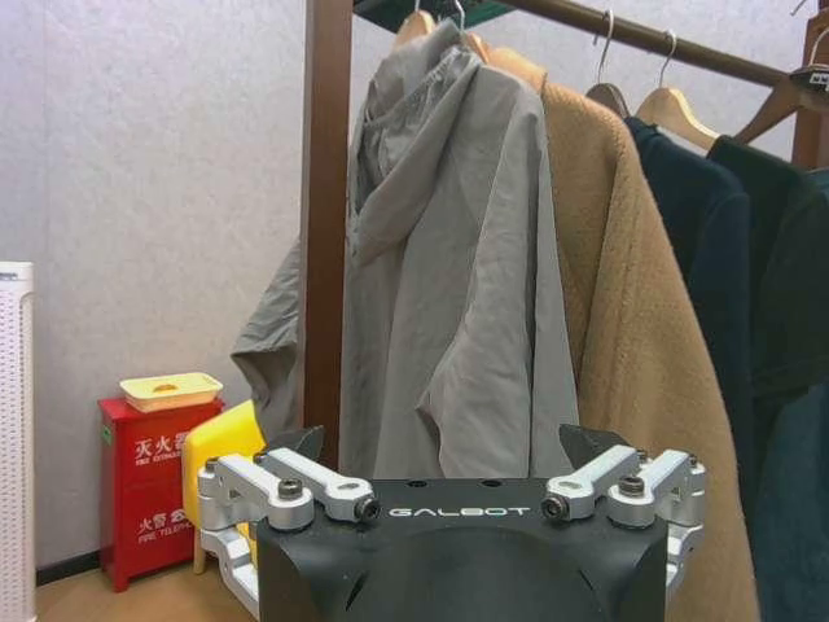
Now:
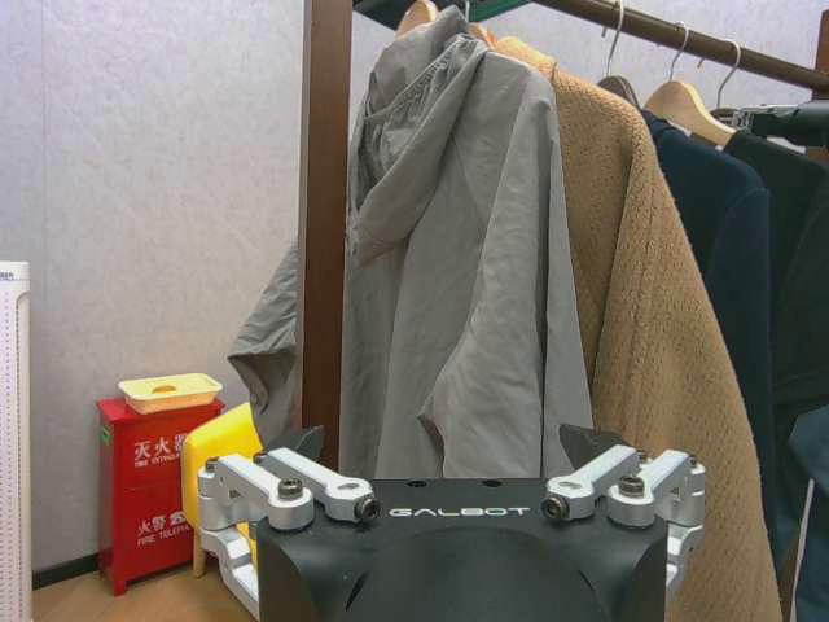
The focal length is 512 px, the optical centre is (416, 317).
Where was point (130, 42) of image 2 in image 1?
[131, 45]
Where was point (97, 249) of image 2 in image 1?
[99, 250]
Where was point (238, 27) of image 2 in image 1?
[238, 31]
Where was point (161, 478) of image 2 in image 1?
[162, 476]
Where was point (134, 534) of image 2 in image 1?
[134, 532]
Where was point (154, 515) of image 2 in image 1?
[155, 512]
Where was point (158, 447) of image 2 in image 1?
[159, 446]
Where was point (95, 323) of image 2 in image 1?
[96, 323]
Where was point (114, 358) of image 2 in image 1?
[115, 357]
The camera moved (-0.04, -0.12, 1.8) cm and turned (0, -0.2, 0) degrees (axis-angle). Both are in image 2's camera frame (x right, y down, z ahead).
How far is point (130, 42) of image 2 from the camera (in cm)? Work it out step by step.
In image 1: (131, 45)
Lens distortion: small
Corrected for the turn = (131, 45) rotated by (0, 0.2, 0) degrees = (133, 46)
Disparity in y = 46 - 42 = 4 px, too small to triangulate
Depth ~ 115.8 cm
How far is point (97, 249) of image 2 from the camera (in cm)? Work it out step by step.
In image 1: (99, 250)
Lens distortion: small
Corrected for the turn = (99, 250) rotated by (0, 0.2, 0) degrees = (101, 250)
Disparity in x = 101 - 97 = 4 px, too small to triangulate
Depth ~ 120.1 cm
